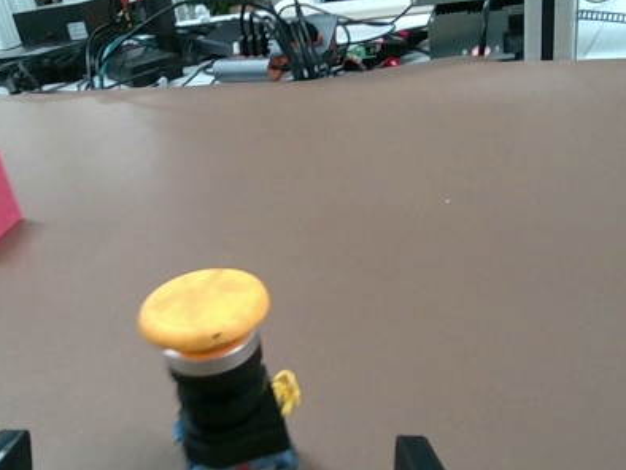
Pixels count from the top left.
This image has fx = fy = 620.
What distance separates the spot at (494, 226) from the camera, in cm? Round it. 35 cm
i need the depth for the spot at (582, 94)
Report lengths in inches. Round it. 20 in
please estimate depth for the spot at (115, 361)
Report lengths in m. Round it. 0.28 m
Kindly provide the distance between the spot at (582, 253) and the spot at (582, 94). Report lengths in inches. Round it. 10 in
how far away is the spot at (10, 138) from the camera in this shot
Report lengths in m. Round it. 0.71 m
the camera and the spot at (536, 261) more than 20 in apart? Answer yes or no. No
